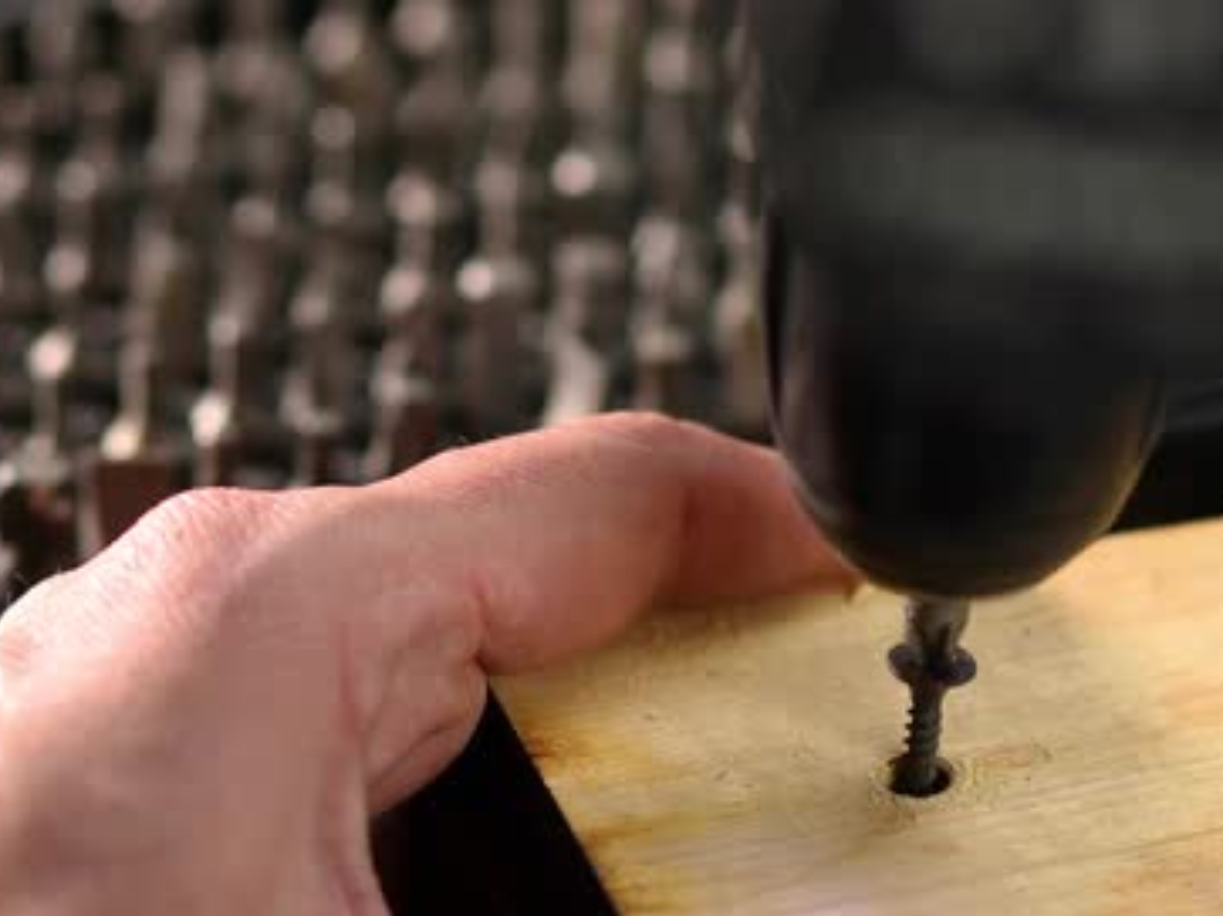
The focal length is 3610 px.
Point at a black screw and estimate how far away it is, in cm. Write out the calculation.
Position in the image: (927, 691)
Edge pixels: (913, 796), (940, 603)
Span in the image = √((940 − 913)² + (796 − 603)²) = 195 px
Real span ≈ 2.5 cm
Distance = focal length × real span ÷ span in the image = 3610 × 2.5 ÷ 195 = 46.3 cm
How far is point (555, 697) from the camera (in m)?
0.495
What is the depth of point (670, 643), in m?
0.508
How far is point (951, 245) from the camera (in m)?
0.396
